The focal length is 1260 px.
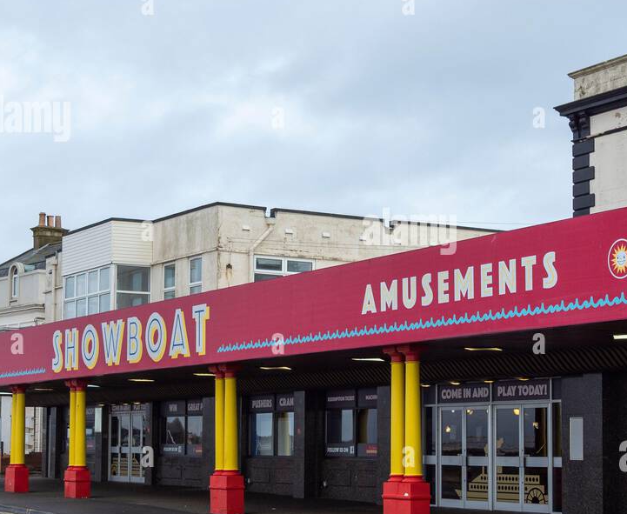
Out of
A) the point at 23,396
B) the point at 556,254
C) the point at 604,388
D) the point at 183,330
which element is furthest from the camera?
the point at 23,396

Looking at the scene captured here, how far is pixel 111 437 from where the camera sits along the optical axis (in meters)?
45.7

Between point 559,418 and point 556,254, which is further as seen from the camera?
point 559,418

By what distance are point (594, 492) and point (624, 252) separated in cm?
840

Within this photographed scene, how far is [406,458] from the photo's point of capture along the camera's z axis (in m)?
21.9

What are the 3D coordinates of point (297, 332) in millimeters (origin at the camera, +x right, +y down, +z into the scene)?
(-298, 1459, 24296)

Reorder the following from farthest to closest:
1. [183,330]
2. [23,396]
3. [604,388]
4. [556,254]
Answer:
1. [23,396]
2. [183,330]
3. [604,388]
4. [556,254]

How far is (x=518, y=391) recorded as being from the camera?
26.3 m

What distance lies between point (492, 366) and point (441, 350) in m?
2.62

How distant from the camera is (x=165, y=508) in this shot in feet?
96.5

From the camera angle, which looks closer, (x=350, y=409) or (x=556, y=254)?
(x=556, y=254)

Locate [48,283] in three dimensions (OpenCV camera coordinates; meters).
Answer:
(-10.38, 1.07, 50.31)

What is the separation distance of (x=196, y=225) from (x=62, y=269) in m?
9.01

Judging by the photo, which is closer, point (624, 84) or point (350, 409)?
point (624, 84)

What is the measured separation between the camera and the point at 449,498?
2865cm

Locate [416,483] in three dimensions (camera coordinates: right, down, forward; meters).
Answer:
(1.79, 3.94, 21.68)

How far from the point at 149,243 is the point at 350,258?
674cm

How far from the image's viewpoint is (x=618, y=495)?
23586 mm

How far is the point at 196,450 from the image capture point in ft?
129

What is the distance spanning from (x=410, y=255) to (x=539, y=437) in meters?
6.79

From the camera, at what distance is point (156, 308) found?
30.0 meters

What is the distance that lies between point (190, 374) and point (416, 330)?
1285 centimetres

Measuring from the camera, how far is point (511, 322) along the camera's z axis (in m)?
18.6
